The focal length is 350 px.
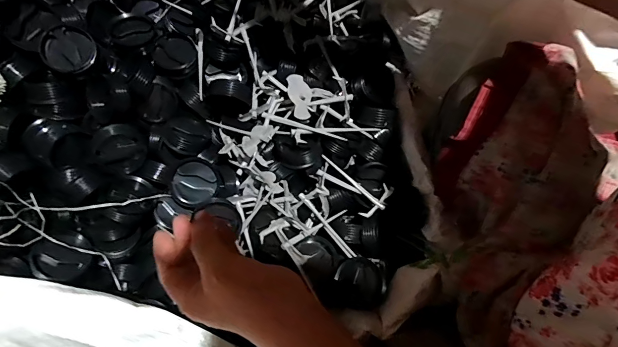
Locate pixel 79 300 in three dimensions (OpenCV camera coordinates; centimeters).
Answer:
(-25.1, 13.9, 38.3)

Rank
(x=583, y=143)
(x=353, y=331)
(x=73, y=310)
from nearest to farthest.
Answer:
1. (x=583, y=143)
2. (x=73, y=310)
3. (x=353, y=331)

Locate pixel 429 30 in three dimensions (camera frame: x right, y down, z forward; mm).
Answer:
(172, -204, 499)

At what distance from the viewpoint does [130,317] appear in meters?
0.40

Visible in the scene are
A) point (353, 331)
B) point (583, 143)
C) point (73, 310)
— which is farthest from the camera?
point (353, 331)

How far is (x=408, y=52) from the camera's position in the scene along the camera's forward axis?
0.55 metres

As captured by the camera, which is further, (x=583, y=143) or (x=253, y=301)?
(x=583, y=143)

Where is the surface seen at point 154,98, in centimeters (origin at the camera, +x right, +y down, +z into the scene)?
(-24.9, -12.0, 56.3)

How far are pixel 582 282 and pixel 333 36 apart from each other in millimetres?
469

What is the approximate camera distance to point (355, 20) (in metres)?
0.58

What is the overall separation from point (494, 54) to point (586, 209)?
238mm

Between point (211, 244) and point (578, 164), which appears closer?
point (211, 244)

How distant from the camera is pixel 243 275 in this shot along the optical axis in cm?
25.1

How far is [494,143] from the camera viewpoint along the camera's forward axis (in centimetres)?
36.5

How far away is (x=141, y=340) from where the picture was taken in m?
0.39

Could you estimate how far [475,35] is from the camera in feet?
1.58

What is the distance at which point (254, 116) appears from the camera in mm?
525

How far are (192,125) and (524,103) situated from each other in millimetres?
443

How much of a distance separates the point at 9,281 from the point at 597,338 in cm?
51.9

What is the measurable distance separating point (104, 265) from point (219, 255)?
331 mm

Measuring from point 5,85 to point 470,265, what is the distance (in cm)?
67.1

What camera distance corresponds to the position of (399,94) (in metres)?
0.57

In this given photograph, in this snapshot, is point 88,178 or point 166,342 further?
point 88,178
